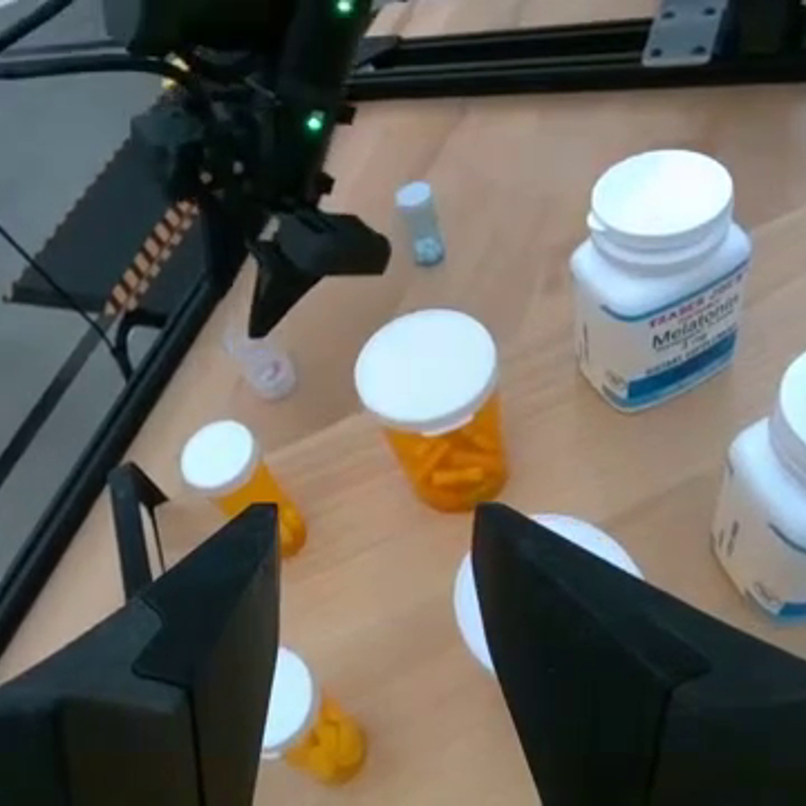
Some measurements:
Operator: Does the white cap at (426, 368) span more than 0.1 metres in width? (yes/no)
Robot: no
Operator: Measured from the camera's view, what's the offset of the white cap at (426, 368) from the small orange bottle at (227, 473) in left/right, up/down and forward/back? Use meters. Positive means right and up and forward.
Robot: (0.063, 0.034, -0.009)
